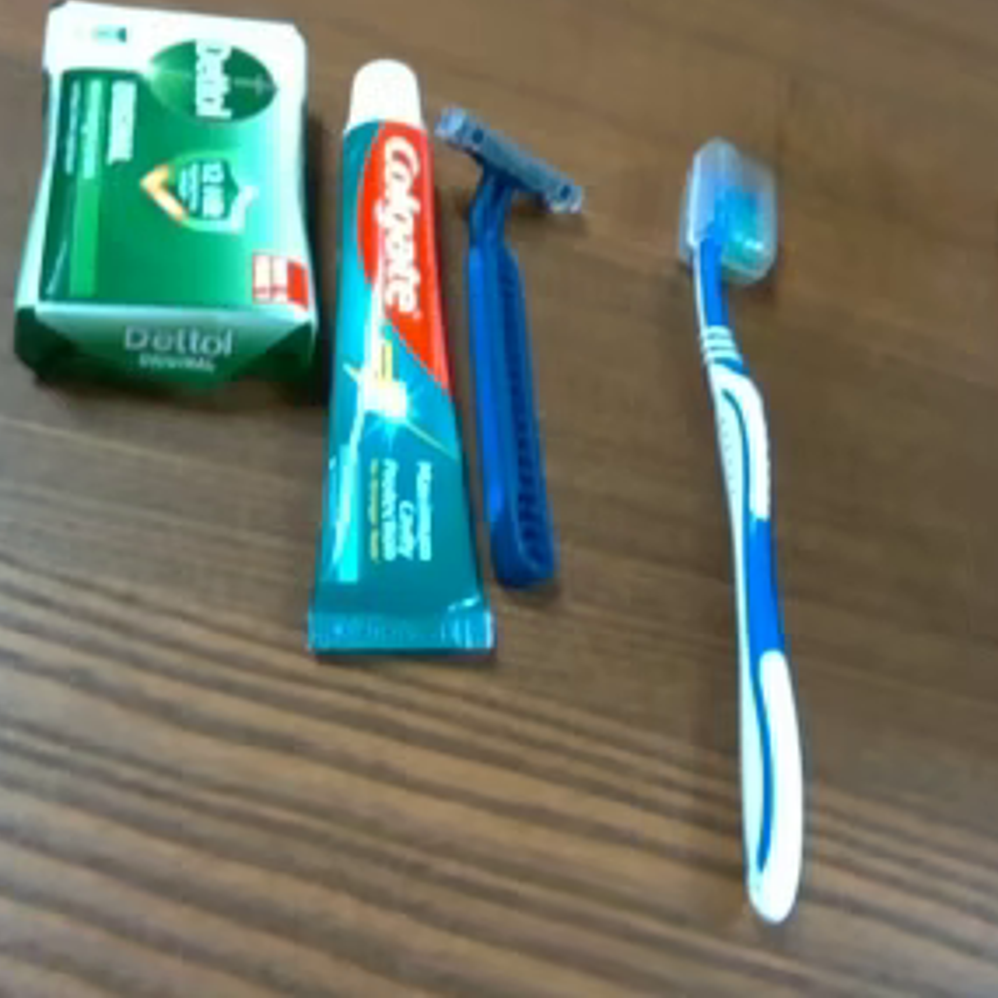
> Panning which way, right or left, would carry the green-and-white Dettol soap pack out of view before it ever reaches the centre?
Right
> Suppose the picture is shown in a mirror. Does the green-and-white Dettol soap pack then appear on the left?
No
